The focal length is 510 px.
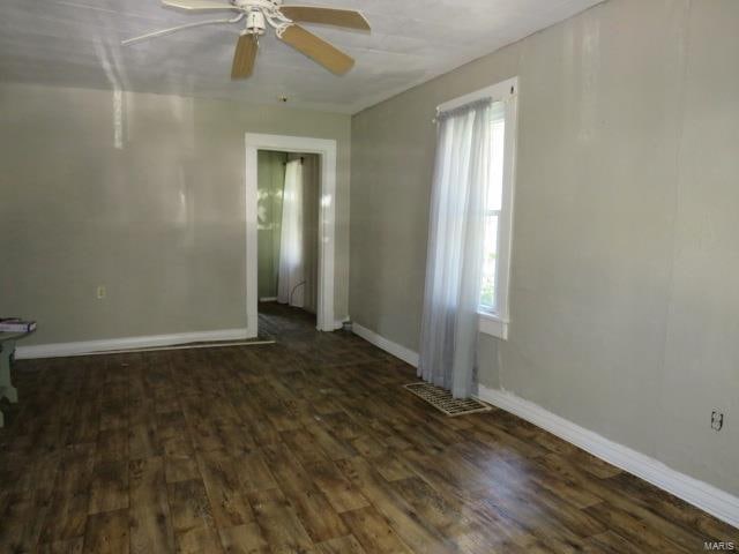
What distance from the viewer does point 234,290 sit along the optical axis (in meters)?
5.40

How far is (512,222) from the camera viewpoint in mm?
3350

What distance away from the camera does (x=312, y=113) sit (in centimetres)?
555

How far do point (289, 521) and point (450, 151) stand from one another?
2.70 m

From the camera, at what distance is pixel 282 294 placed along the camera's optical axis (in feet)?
24.9

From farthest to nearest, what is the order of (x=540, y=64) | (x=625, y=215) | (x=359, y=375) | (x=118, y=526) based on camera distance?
(x=359, y=375) → (x=540, y=64) → (x=625, y=215) → (x=118, y=526)

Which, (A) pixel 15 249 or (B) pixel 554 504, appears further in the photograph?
(A) pixel 15 249

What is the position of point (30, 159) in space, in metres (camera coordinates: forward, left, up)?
(4.52, 3.00, 1.04)

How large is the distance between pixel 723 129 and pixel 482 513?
199 cm

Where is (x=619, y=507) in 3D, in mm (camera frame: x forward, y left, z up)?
(2342, -1146, -1056)

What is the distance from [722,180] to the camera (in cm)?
222

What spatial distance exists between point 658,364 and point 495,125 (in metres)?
1.92

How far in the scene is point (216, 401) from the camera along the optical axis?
3631 millimetres

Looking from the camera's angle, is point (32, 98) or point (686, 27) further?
point (32, 98)

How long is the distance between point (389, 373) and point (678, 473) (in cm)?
232

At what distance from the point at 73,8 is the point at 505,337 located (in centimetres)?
326

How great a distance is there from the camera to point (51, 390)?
378cm

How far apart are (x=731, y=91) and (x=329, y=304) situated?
4.35 meters

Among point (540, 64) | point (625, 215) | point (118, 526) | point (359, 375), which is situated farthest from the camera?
point (359, 375)

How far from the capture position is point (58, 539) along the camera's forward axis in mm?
2061

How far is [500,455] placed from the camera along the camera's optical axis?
113 inches

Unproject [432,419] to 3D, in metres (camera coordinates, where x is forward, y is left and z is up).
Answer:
(3.35, -0.41, -0.94)

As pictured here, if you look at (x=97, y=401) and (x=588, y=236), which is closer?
(x=588, y=236)
